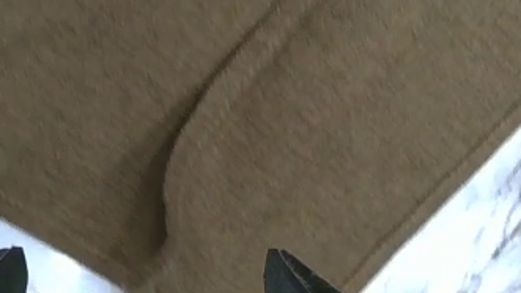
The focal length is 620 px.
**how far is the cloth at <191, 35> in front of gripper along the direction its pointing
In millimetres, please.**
91

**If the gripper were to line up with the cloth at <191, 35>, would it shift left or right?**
right

